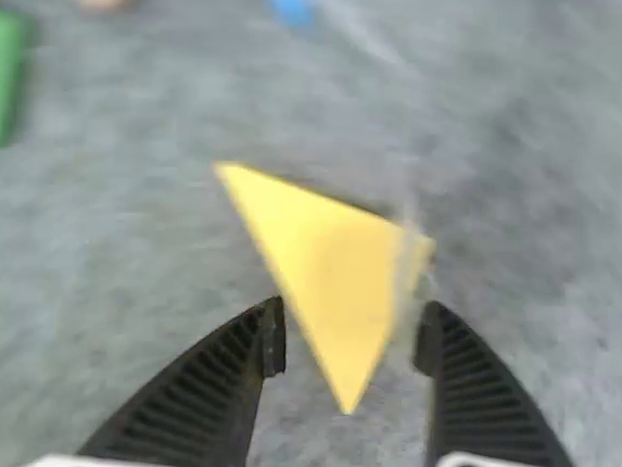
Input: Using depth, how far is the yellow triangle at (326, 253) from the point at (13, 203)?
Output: Just about 9.4 cm.
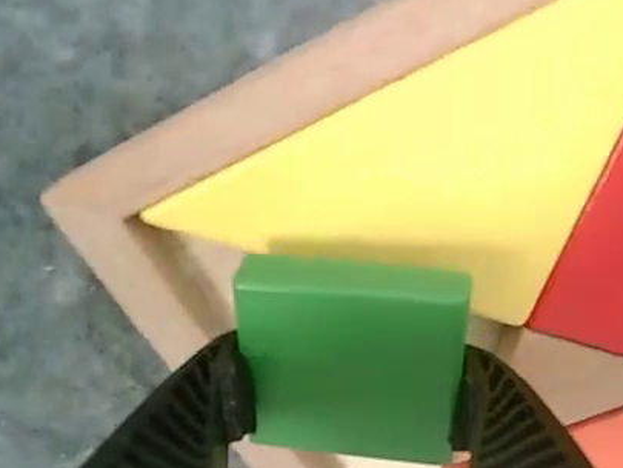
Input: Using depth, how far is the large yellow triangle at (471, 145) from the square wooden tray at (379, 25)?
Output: Just about 2.5 cm.
